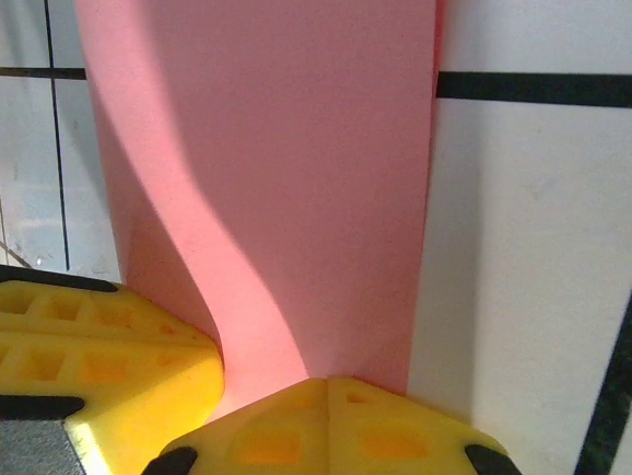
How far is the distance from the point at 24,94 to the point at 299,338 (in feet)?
0.60

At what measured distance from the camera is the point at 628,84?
5.2cm

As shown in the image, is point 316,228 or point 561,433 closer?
point 561,433

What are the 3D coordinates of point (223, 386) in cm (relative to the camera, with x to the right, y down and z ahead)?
(-2.5, 4.1, 11.7)

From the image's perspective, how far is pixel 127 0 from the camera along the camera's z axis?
0.11m

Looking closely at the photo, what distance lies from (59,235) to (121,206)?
0.244ft

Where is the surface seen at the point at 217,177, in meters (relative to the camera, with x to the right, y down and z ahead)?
(-0.024, -0.015, 0.107)

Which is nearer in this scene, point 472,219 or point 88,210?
point 472,219

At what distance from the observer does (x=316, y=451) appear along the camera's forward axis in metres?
0.06

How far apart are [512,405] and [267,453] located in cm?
4.1

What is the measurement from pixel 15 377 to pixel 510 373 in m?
0.09

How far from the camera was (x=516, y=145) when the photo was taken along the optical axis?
0.06 meters

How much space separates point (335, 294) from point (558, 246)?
0.141ft

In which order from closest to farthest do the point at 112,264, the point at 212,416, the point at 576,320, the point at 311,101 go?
the point at 576,320 < the point at 311,101 < the point at 212,416 < the point at 112,264

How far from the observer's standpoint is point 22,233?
233 millimetres

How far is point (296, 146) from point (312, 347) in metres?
0.04

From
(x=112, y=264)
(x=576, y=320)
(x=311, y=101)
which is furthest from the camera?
(x=112, y=264)

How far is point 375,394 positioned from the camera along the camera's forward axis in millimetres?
80

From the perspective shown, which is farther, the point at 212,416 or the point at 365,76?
the point at 212,416

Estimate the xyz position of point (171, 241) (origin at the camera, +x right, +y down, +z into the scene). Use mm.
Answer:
(-43, 1, 127)

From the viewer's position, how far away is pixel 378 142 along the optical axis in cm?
7.6

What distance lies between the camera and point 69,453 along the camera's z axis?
83mm

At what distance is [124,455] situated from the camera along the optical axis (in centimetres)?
9.0
